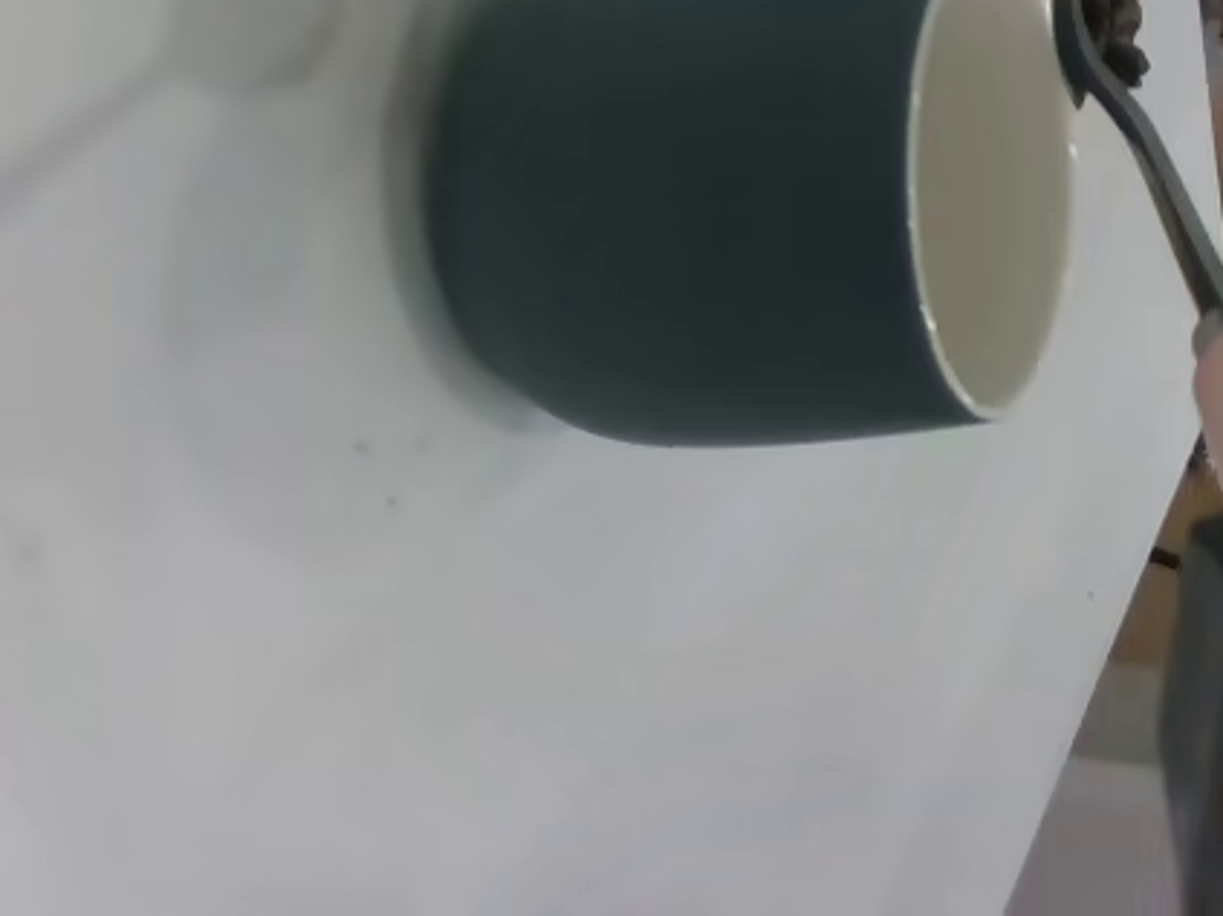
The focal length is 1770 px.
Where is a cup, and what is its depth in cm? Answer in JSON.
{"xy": [747, 163], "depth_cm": 26.2}
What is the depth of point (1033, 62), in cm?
31.4
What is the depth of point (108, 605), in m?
0.24
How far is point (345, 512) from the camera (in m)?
0.29
